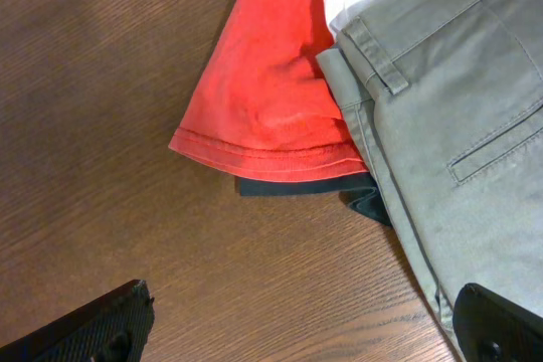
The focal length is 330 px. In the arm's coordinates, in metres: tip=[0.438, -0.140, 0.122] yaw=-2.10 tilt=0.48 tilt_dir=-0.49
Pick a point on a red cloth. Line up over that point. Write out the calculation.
Red cloth: at (261, 130)
Spot straight below the gripper: (307, 239)
Error right in the image ≈ -0.031 m
Error up in the image ≈ 0.072 m
Image right, in the arm's axes = (cos(yaw), sin(yaw)) = (cos(-2.10), sin(-2.10)) = (-0.505, -0.863)
Image up, in the arm's axes = (-sin(yaw), cos(yaw)) = (0.863, -0.505)
Move = error right * image right + error up * image up = -0.031 * (-0.505, -0.863) + 0.072 * (0.863, -0.505) = (0.078, -0.010) m
Goal = tip + move = (0.438, -0.140) + (0.078, -0.010) = (0.516, -0.150) m
Length of the move = sqrt(0.078^2 + (-0.010)^2) = 0.079 m
Lined up before moving (within 0.02 m)? 0.079 >= 0.02, so no
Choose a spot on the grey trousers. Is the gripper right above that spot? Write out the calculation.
Grey trousers: at (479, 84)
Spot straight below the gripper: (307, 239)
Error right in the image ≈ 0.098 m
Error up in the image ≈ 0.093 m
Image right, in the arm's axes = (cos(yaw), sin(yaw)) = (cos(-2.10), sin(-2.10)) = (-0.505, -0.863)
Image up, in the arm's axes = (-sin(yaw), cos(yaw)) = (0.863, -0.505)
Move = error right * image right + error up * image up = 0.098 * (-0.505, -0.863) + 0.093 * (0.863, -0.505) = (0.031, -0.132) m
Goal = tip + move = (0.438, -0.140) + (0.031, -0.132) = (0.469, -0.272) m
Length of the move = sqrt(0.031^2 + (-0.132)^2) = 0.136 m
Lined up (within 0.02 m)? 0.136 >= 0.02, so no
